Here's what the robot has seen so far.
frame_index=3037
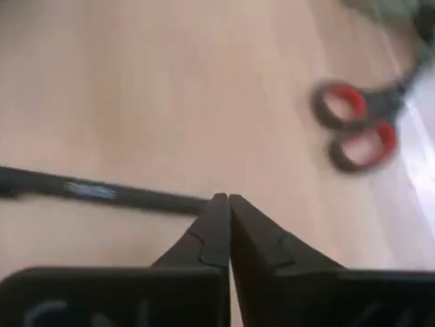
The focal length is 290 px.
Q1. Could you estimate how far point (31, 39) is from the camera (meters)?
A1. Close to 0.154 m.

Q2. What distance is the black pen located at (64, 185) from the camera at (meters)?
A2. 0.132 m from the camera.

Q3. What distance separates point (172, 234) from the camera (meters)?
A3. Its depth is about 0.156 m.

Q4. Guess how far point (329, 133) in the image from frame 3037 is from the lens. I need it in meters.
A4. Point (329, 133) in the image from frame 3037 sits about 0.227 m away.

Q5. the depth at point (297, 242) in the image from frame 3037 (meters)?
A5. Around 0.070 m.

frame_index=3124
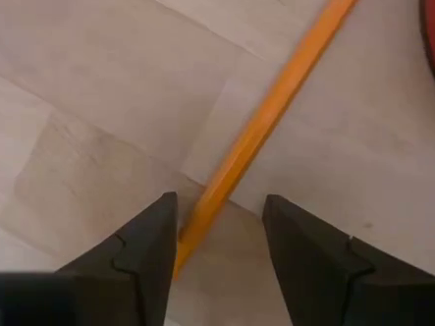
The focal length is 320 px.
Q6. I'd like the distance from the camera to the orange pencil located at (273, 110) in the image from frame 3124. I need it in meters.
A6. The orange pencil located at (273, 110) in the image from frame 3124 sits about 0.103 m away.

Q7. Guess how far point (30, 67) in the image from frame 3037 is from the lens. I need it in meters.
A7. The depth is 0.149 m.

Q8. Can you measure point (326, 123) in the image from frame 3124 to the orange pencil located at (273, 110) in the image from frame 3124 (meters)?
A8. Somewhere around 0.019 m.

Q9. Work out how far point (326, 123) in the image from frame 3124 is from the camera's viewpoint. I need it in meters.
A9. The depth is 0.107 m.

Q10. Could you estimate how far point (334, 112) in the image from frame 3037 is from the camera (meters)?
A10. Close to 0.233 m.

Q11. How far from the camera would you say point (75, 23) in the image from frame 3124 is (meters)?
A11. Around 0.097 m.

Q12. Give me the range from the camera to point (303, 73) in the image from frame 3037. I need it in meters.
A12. Point (303, 73) in the image from frame 3037 sits about 0.235 m away.

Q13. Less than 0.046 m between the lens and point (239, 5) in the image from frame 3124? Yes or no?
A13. no

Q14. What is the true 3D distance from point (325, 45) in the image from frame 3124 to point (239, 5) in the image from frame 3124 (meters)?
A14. ~0.030 m

